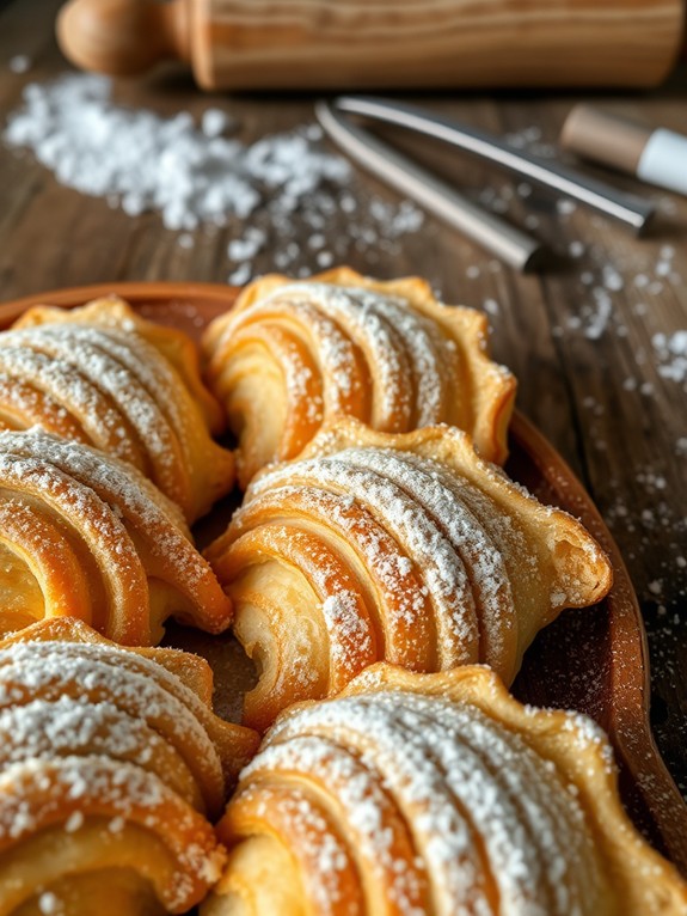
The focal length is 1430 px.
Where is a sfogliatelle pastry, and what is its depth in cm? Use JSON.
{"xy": [392, 562], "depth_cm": 36.5}
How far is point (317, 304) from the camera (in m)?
0.449
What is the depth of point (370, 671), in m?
0.354
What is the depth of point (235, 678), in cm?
39.4
